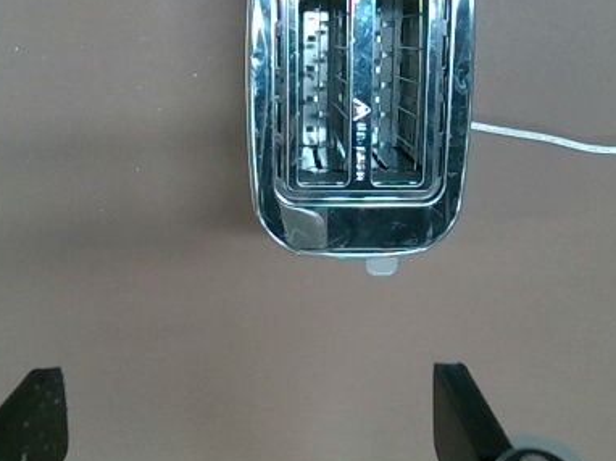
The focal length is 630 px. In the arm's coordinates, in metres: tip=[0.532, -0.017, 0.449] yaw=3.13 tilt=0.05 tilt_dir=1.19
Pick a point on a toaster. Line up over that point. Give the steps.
Toaster: at (360, 118)
Where the gripper would land: (278, 170)
Error right in the picture ~ 0.057 m
Error up in the picture ~ 0.037 m
Picture right, in the arm's axes = (cos(yaw), sin(yaw)) = (cos(3.13), sin(3.13)) = (-1.000, 0.012)
Picture up, in the arm's axes = (-sin(yaw), cos(yaw)) = (-0.012, -1.000)
Move = error right * picture right + error up * picture up = 0.057 * (-1.000, 0.012) + 0.037 * (-0.012, -1.000) = (-0.057, -0.036) m
Target = tip + move = (0.532, -0.017) + (-0.057, -0.036) = (0.475, -0.053) m
Distance to move = sqrt((-0.057)**2 + (-0.036)**2) = 0.067 m
Already lined up (within 0.02 m)? 0.067 >= 0.02, so no
